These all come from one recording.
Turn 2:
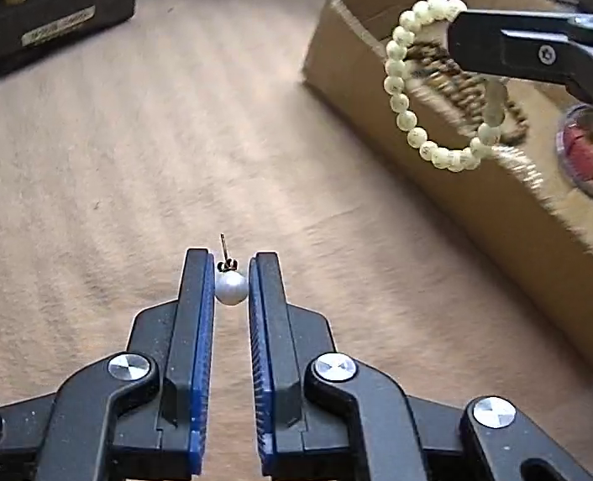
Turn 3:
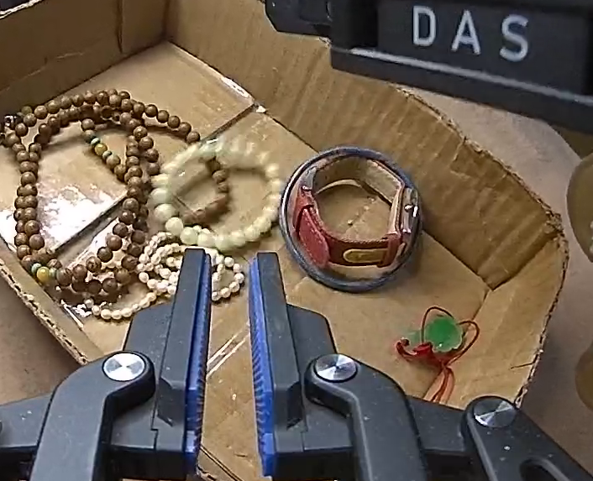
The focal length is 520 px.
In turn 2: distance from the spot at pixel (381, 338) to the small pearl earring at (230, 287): 0.126 m.
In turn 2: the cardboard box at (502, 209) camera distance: 0.230 m.
